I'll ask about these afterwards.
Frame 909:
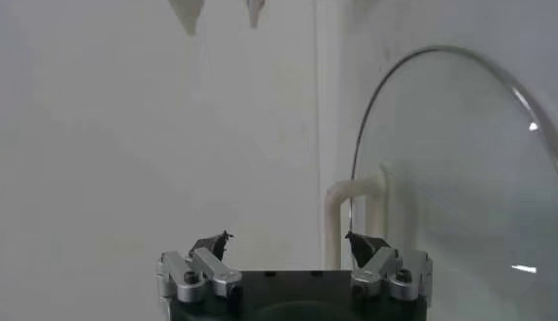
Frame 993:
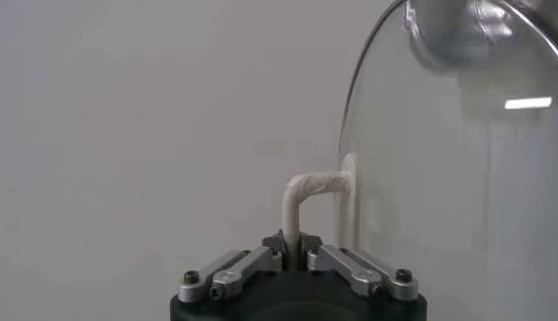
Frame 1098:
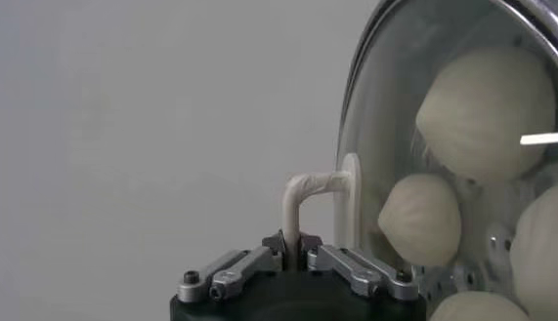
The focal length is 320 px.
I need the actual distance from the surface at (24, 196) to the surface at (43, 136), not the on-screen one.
around 101 mm
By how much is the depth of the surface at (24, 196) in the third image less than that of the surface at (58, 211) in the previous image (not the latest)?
80 mm
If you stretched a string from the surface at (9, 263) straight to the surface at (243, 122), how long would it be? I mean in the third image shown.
around 433 mm
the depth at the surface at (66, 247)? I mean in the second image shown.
around 580 mm
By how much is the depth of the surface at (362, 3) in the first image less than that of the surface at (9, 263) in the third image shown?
113 mm
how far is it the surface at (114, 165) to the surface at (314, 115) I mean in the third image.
around 335 mm
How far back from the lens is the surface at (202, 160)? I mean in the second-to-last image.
around 561 mm
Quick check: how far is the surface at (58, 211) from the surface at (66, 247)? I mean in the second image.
around 69 mm
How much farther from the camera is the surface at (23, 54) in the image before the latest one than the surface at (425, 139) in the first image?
298 mm
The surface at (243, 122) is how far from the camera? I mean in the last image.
around 526 mm
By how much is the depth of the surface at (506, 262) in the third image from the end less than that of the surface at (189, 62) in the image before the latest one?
369 mm
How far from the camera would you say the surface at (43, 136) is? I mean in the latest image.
around 500 mm
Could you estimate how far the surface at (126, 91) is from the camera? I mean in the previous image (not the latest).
around 555 mm
